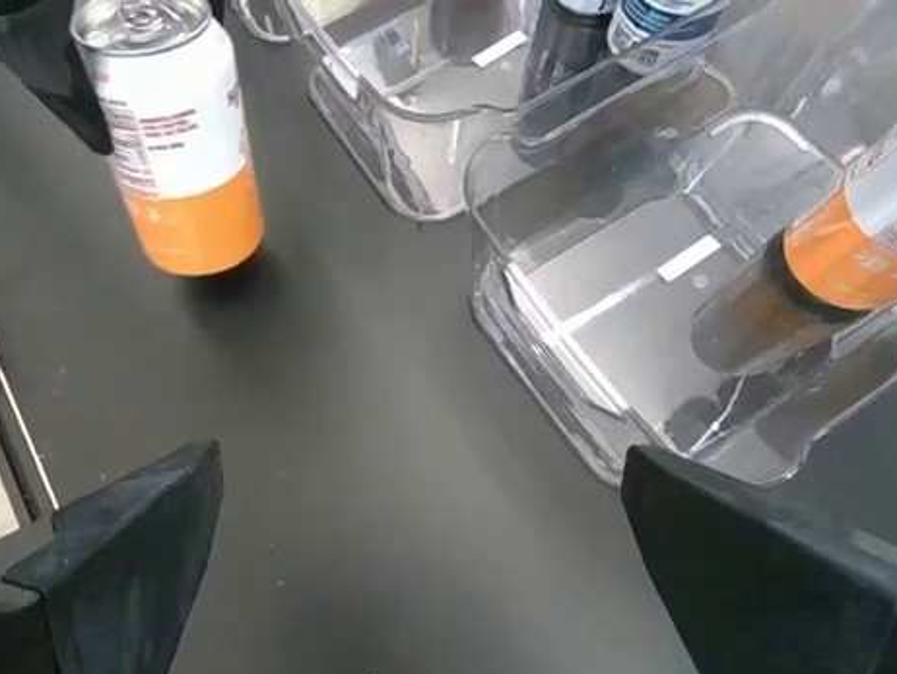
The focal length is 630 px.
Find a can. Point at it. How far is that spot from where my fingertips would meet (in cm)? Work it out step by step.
Where the fingertips would meet: at (426, 459), depth ~ 10.9 cm
Can: at (154, 41), depth ~ 24.4 cm
Ahead = object depth - fingertip depth = 24.4 - 10.9 = 13.5 cm
Right of the fingertips ~ -9.3 cm
Down from the fingertips ~ -14.0 cm
Distance = sqrt(ahead**2 + right**2 + down**2) = sqrt(13.5**2 + (-9.3)**2 + (-14.0)**2) = 21.6 cm
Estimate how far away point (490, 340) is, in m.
0.349
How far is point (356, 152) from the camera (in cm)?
39.5
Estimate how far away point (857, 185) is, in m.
0.289
